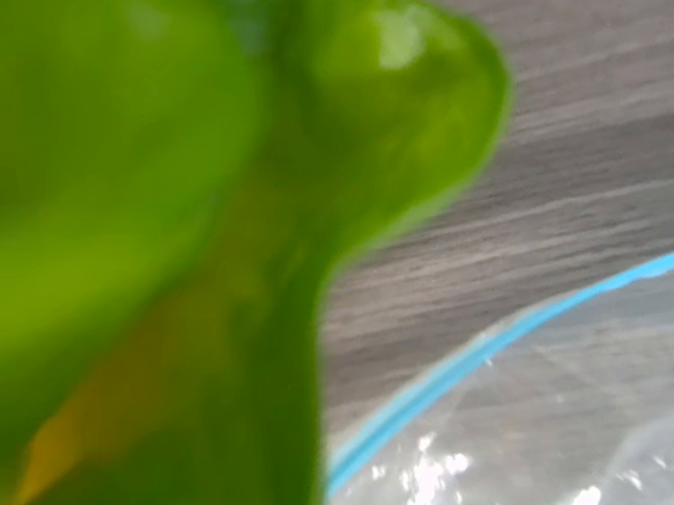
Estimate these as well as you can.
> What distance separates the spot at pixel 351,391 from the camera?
Approx. 6.7 inches
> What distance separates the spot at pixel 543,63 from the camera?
Approx. 6.5 inches
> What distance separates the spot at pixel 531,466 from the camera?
Approx. 6.8 inches
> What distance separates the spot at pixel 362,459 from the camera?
Approx. 6.7 inches
